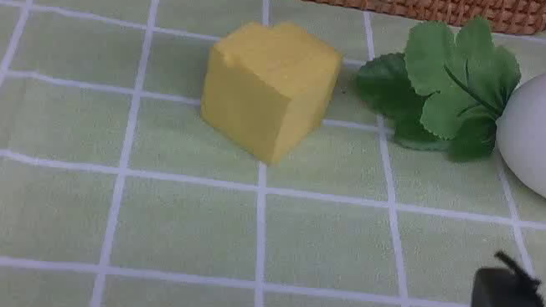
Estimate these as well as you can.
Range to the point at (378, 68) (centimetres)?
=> 28.6 centimetres
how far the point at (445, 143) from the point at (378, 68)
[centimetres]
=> 3.8 centimetres
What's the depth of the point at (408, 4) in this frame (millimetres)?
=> 333 millimetres
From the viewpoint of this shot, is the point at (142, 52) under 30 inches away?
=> yes
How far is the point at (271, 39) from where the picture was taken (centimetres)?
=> 24.9 centimetres
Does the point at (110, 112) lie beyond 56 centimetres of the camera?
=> no
